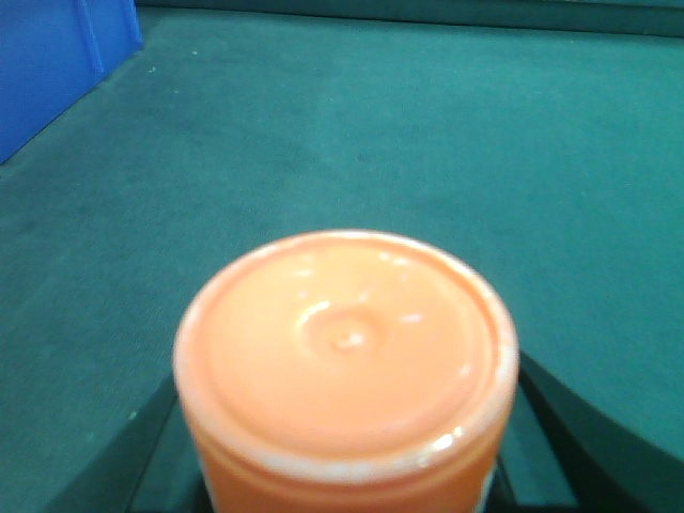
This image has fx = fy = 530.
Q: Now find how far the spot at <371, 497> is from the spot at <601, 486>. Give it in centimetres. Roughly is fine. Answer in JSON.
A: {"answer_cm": 3}
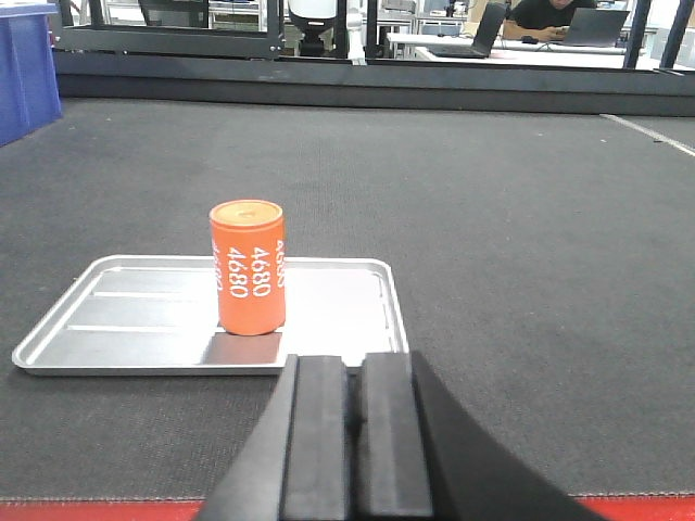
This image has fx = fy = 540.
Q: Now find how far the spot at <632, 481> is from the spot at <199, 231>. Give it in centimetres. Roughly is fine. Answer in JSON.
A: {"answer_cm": 39}
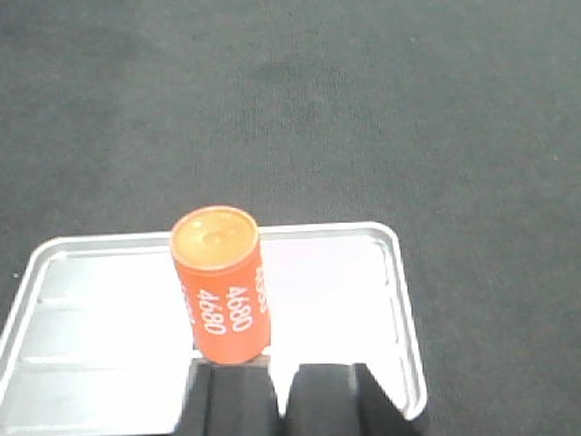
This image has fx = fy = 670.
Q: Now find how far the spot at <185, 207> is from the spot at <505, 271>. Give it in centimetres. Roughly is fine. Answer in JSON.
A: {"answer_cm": 22}
